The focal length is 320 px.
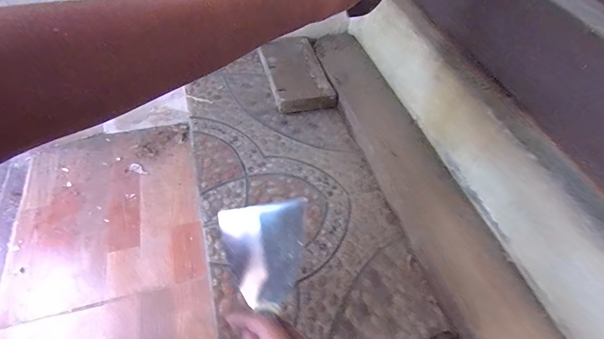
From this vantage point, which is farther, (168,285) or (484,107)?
(168,285)

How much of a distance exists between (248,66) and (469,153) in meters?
0.45

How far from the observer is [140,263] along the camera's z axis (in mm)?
595

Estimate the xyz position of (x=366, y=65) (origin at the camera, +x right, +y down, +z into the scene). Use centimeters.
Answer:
(12.8, -20.7, 64.7)

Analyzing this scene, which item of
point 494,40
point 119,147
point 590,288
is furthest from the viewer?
point 119,147

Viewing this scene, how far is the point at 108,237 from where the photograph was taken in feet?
2.05

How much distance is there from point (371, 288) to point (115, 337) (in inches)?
16.65

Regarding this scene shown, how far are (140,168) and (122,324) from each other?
0.32 m

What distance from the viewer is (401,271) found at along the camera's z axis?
1.426 feet

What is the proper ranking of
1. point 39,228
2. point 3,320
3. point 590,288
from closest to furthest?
1. point 590,288
2. point 3,320
3. point 39,228

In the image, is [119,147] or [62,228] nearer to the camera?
[62,228]

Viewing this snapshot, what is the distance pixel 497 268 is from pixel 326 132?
327mm

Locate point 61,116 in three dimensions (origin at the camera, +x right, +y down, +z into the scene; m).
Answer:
(-0.159, -0.035, 0.215)

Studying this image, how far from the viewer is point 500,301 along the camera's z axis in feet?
1.22

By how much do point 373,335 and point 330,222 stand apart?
15.4 cm

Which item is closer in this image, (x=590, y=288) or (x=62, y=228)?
(x=590, y=288)

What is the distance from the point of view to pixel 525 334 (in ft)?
1.17

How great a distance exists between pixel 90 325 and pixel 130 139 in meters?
0.41

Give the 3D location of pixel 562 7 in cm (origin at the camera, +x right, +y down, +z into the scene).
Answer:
(26.4, -16.4, 32.9)

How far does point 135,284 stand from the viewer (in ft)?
1.89

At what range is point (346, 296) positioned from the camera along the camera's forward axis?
0.41m

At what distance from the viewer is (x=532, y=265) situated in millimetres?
382

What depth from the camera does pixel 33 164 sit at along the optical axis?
704 millimetres
